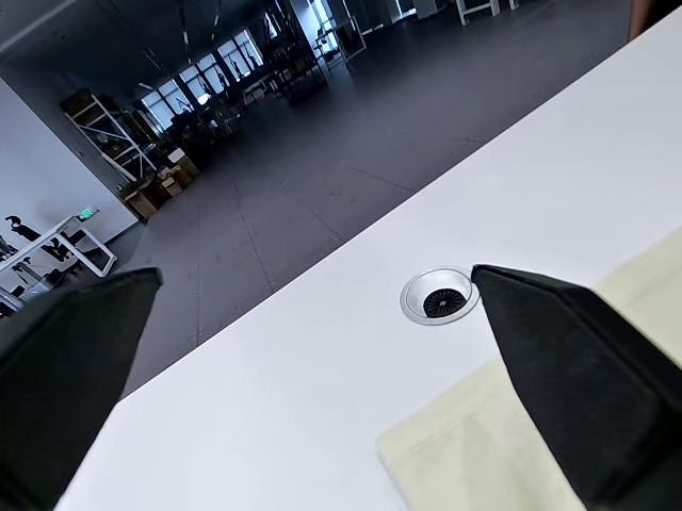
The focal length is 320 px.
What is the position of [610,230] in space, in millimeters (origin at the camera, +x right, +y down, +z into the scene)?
(208, -31, 249)

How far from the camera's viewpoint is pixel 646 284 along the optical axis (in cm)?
20.3

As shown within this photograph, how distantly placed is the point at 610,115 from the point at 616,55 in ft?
0.60

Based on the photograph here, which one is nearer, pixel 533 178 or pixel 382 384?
pixel 382 384

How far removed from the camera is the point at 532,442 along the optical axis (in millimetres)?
168

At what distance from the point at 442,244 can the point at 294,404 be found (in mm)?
211

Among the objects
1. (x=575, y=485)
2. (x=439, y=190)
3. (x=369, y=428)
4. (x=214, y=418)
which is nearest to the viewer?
(x=575, y=485)

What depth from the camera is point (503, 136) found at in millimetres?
437

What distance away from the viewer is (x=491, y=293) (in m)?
0.09

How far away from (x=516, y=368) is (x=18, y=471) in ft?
0.32

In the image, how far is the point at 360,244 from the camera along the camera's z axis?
412 mm

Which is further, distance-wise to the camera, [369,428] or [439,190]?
[439,190]

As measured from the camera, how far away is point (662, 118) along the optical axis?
1.030 feet

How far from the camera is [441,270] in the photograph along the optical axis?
1.003 ft

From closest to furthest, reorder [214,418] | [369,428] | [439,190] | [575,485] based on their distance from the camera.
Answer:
[575,485] < [369,428] < [214,418] < [439,190]

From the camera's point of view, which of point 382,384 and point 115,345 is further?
point 382,384

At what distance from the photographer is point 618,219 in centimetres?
25.3

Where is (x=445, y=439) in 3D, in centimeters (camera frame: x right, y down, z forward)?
(6.2, 10.0, 19.1)

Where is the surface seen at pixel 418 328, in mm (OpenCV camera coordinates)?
(65, 48, 267)

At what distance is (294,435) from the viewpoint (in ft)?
0.81

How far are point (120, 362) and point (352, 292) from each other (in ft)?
0.91

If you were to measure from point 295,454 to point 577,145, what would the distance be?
0.41m

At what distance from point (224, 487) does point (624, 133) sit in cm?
48.9
